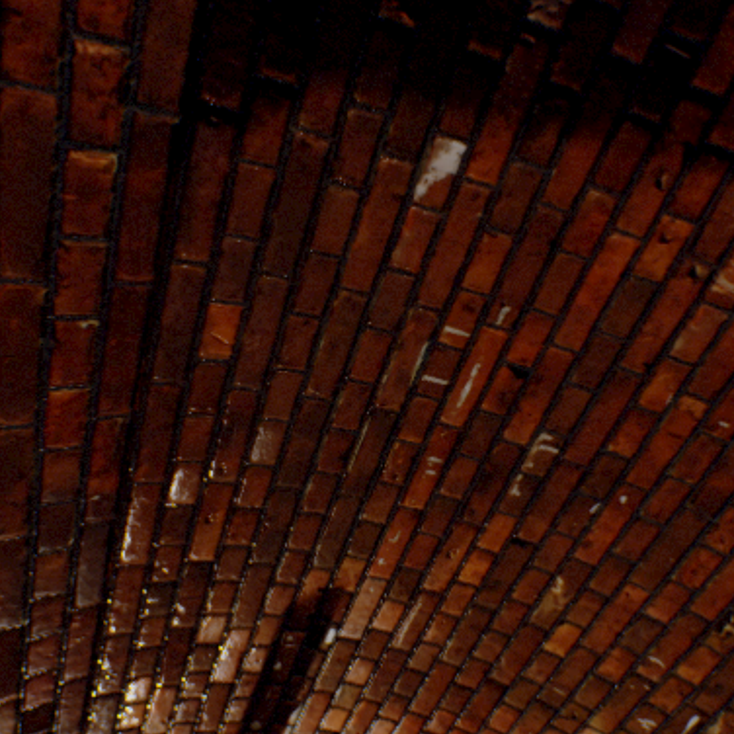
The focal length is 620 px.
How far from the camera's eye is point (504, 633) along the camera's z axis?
2075 millimetres

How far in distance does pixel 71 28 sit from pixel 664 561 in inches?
74.6

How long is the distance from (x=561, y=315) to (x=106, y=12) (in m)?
1.12

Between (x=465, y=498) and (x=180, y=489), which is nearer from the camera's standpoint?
(x=180, y=489)

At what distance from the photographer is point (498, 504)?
1.83m

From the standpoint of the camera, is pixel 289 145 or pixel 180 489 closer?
pixel 289 145

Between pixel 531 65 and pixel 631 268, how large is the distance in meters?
0.52

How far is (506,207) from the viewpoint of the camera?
4.56 feet

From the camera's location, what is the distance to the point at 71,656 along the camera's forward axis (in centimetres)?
170

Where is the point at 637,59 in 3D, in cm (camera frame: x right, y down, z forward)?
(54, -62, 124)

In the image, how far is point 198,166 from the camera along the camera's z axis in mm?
1210

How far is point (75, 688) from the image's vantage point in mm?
1795

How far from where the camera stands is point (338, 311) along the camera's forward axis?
4.85 feet

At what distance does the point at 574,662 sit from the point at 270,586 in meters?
1.05

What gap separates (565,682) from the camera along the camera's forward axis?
210 centimetres

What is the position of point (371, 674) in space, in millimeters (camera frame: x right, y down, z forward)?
(21, 1112, 2246)

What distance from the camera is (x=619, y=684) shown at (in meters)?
2.03

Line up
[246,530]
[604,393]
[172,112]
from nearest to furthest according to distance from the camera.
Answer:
[172,112] → [604,393] → [246,530]

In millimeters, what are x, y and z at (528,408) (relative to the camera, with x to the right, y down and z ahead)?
(434, 113, 1663)

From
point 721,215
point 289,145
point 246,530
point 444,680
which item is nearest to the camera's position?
point 289,145

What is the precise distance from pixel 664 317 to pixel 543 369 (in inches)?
12.3

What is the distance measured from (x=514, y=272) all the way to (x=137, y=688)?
183 centimetres

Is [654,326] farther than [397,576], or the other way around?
[397,576]
